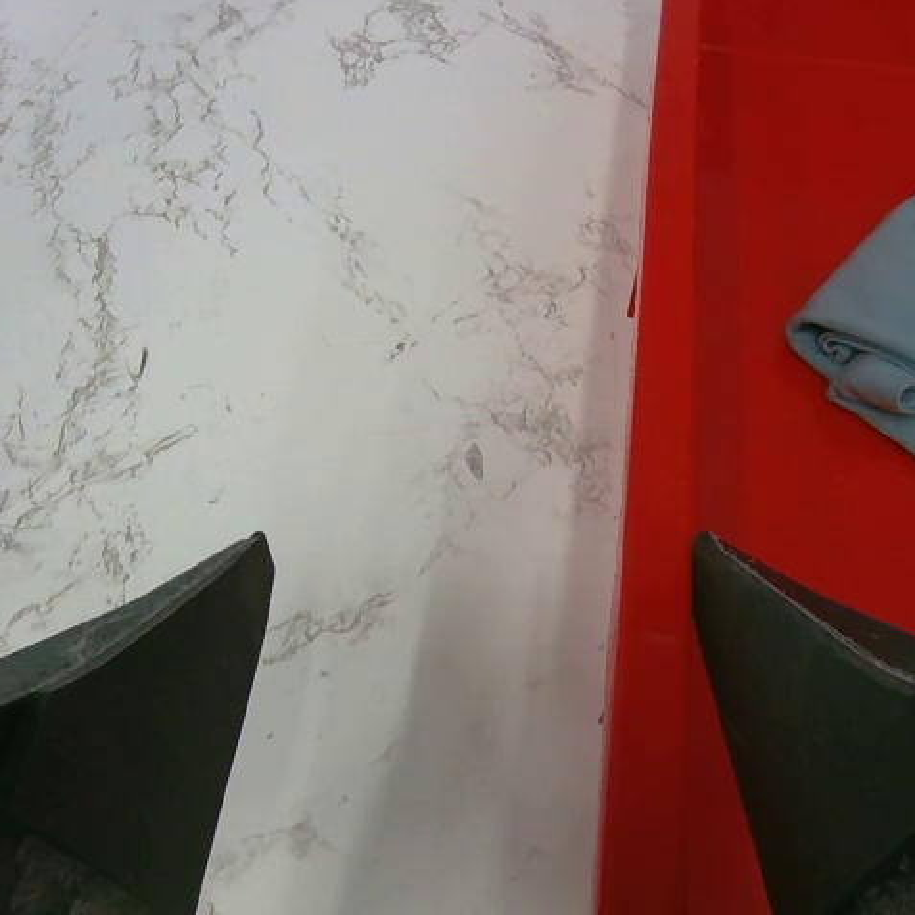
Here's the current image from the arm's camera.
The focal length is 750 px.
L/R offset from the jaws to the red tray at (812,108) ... right: 16 cm
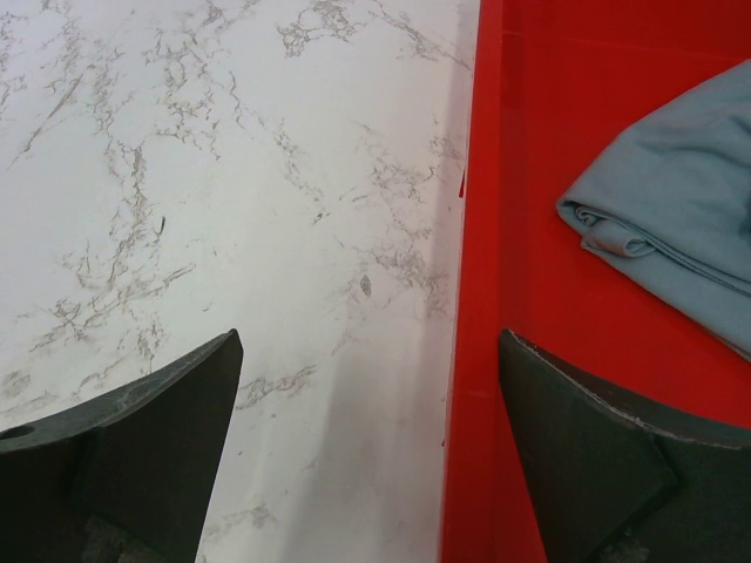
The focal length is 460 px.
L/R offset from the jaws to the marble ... left: 10 cm
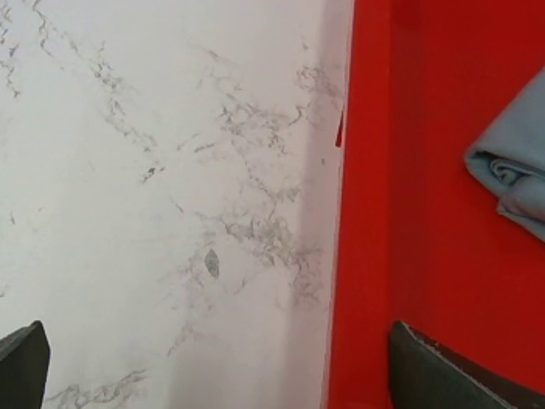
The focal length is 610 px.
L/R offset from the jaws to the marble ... left: 10 cm
